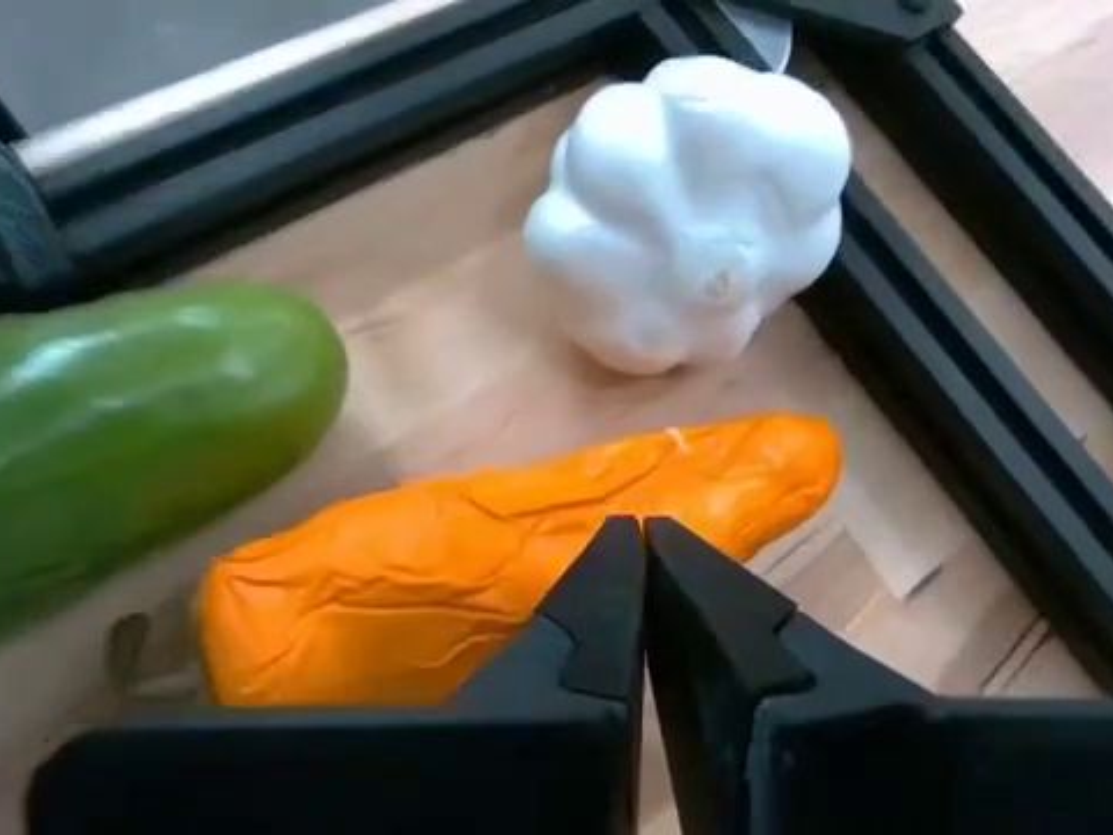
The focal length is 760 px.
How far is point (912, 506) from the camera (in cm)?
16.9
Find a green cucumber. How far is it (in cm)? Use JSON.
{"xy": [49, 437], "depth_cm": 10.8}
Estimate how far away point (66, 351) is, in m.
0.112
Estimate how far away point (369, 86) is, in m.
0.158
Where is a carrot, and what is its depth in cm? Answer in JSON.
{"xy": [360, 606], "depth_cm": 11.2}
